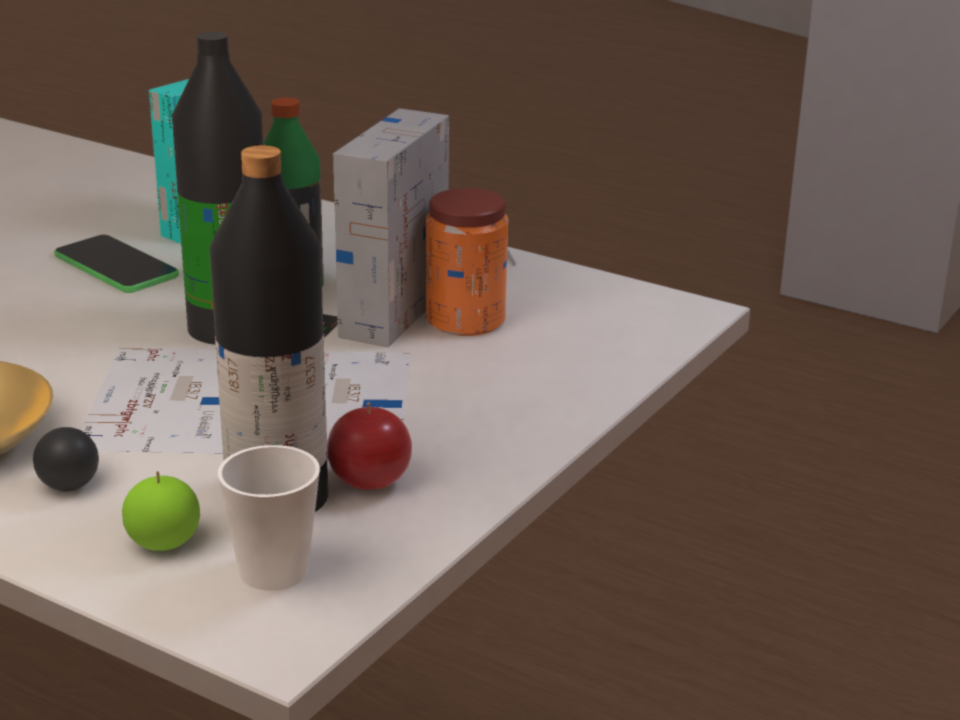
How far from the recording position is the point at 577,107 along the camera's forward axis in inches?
177.81

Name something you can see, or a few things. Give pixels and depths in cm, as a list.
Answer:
- box (386, 222): 156.1 cm
- cup (270, 519): 119.4 cm

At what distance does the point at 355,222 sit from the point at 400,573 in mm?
445

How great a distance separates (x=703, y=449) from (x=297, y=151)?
4.251 feet

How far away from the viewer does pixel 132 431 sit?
1.456m

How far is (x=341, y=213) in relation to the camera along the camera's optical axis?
5.169ft

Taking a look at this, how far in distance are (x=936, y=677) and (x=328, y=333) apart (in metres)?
1.076

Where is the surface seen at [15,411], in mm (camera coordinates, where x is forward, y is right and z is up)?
(1462, -431, -48)

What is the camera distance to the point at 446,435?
1.460m

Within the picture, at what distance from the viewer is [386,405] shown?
1510 mm

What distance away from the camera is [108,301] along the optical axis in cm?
171.3

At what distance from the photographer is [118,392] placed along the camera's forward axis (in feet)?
5.001

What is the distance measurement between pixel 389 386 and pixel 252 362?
30.5cm

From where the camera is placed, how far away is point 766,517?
2.566 m

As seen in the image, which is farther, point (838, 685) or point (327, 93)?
point (327, 93)

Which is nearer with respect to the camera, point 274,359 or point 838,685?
point 274,359

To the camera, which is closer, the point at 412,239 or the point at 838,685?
the point at 412,239

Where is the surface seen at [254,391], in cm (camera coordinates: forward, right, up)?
(126.6, -18.1, -2.5)
